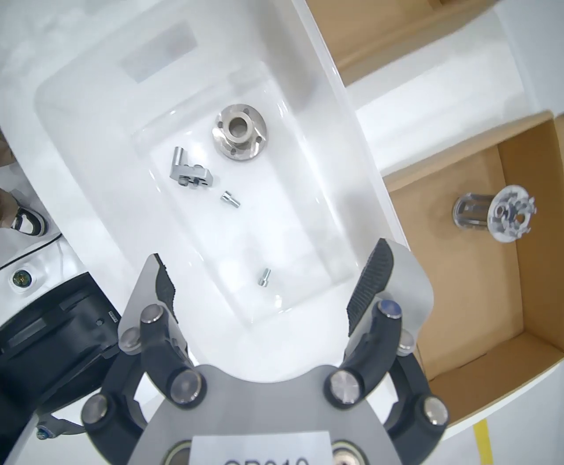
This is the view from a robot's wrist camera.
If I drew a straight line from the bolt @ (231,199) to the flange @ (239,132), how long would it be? Approx. 7.4 centimeters
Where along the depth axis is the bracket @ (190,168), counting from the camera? Approx. 22.6 centimeters
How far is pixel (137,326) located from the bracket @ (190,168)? Approx. 18.5 centimeters
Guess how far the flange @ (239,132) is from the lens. Approx. 21.8 centimeters
